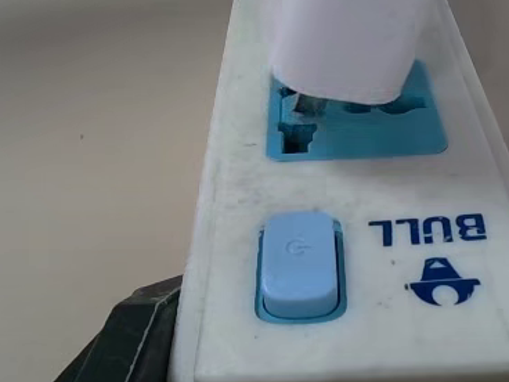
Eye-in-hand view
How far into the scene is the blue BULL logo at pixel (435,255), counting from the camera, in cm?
7.9
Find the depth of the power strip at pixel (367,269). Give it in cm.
7.8
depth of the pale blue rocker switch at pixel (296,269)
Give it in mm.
76
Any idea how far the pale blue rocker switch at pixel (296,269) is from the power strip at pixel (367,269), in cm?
1.0
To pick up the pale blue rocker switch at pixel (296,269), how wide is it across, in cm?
1.2
